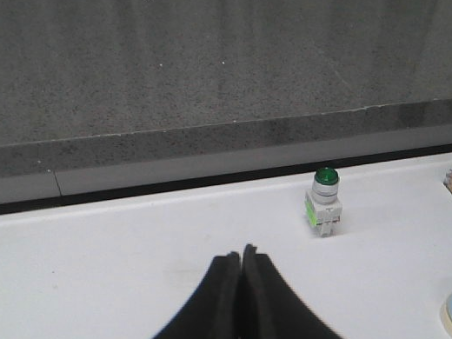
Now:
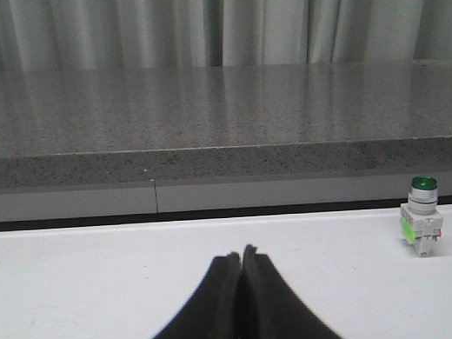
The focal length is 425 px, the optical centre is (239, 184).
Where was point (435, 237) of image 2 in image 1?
[334, 221]
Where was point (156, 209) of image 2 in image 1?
[59, 194]
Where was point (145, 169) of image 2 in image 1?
[39, 161]
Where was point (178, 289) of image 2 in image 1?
[89, 299]
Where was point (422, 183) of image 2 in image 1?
[325, 179]
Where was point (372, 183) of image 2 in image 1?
[282, 155]
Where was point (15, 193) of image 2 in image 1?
out of view
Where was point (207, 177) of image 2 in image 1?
[111, 163]
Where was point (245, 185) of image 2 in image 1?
[154, 165]
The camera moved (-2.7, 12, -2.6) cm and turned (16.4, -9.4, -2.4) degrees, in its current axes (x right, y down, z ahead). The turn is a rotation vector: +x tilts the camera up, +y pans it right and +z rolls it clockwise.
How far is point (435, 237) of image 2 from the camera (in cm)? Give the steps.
In image 1: (334, 221)
Lens distortion: small
Corrected for the turn = (334, 221) rotated by (-16.4, 9.4, 2.4) degrees = (417, 363)
Shift in y = 363 - 237 = 126 px
Pixels from centre = 363 - 184 = 179 px
Depth = (focal length * move down - pixels from centre * move ahead) / shift = (425 * 12 - 179 * (-2.6)) / 126 = (5100 - (-465.4)) / 126 = 5565.4 / 126 = 44.2 cm
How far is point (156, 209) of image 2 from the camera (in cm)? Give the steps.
In image 1: (59, 194)
Lens distortion: small
Corrected for the turn = (59, 194) rotated by (-16.4, 9.4, 2.4) degrees = (128, 310)
Shift in y = 310 - 209 = 101 px
Pixels from centre = 310 - 184 = 126 px
Depth = (focal length * move down - pixels from centre * move ahead) / shift = (425 * 12 - 126 * (-2.6)) / 101 = (5100 - (-327.6)) / 101 = 5427.6 / 101 = 53.7 cm
